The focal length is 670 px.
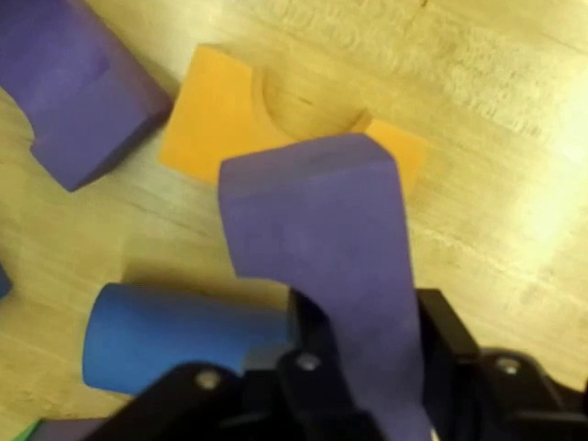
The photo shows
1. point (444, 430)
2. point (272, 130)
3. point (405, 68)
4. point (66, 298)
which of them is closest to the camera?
point (444, 430)

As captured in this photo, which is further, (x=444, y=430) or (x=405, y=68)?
(x=405, y=68)

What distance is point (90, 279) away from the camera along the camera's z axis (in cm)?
25.6

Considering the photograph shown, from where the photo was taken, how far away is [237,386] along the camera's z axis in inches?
4.77

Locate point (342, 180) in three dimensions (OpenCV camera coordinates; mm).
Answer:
(10, -9, 146)

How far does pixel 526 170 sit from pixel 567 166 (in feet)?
0.043

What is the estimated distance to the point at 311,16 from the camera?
230 millimetres

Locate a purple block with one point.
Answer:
(332,223)

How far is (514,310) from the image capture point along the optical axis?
0.817ft

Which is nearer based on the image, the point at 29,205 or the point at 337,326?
the point at 337,326

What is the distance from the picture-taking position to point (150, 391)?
0.112m

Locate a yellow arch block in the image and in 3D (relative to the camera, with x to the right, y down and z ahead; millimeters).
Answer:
(214,113), at (-24, -32, 203)

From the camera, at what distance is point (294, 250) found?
0.149 metres

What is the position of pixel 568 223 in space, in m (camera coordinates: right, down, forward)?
(0.095, 0.001, 0.241)

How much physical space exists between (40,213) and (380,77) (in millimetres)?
134

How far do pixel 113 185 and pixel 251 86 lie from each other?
0.075 meters

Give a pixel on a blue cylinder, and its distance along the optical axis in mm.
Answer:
(177,339), 222 mm

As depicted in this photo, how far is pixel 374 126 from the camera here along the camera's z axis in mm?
205

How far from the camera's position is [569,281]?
245 mm

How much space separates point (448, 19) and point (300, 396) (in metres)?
0.157
